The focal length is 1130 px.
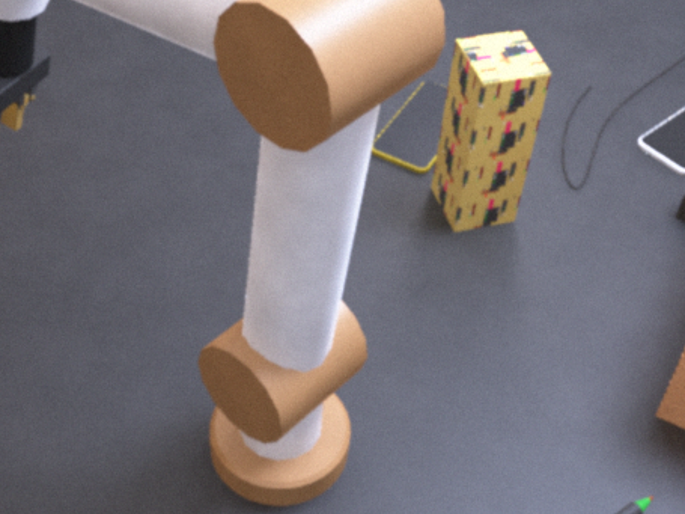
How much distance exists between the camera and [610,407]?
106.5 cm

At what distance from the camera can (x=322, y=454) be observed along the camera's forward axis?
96.7cm

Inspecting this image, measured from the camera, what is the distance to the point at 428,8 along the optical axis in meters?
0.658

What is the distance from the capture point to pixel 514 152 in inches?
45.32

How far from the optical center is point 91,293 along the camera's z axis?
112.1 centimetres

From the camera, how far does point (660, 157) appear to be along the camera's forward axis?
131.2 cm

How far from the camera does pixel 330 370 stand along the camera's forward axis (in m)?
0.891

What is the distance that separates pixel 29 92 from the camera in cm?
106.4
